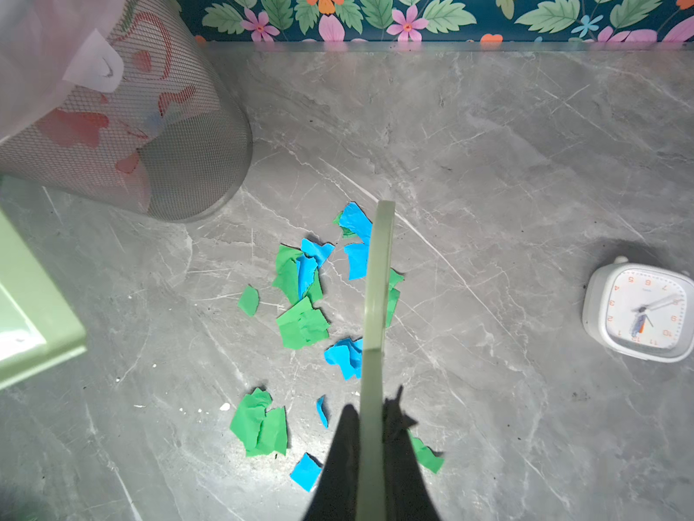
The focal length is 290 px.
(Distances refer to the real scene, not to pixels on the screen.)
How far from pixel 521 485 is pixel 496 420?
6.5cm

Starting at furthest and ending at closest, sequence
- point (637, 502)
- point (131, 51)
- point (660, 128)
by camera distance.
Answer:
point (660, 128) → point (637, 502) → point (131, 51)

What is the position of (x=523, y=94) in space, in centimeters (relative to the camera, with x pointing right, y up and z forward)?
(25.1, 22.1, 39.4)

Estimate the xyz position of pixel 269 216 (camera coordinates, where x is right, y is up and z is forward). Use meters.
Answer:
(-0.111, 0.062, 0.434)

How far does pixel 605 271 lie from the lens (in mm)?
311

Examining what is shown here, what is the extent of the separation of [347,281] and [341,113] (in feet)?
0.789

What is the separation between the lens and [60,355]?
6.09 inches

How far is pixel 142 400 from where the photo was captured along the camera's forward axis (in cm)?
42.3

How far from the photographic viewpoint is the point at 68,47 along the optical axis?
0.203m

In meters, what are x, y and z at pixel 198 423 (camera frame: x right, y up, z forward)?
(-0.194, -0.201, 0.404)

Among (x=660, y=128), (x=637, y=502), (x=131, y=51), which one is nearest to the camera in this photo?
(x=131, y=51)

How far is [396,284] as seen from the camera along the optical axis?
0.384 m

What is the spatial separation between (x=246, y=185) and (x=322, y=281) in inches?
7.28

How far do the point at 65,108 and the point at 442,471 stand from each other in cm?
49.8

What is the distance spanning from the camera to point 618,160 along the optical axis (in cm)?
35.6

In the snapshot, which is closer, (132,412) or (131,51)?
(131,51)

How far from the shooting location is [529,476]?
32.2 centimetres

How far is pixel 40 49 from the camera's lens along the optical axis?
194 mm

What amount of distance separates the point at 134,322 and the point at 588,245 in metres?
0.624

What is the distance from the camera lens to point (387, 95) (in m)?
0.432

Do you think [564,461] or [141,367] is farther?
[141,367]

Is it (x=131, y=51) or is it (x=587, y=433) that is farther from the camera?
(x=587, y=433)

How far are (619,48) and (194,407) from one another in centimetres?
74.7
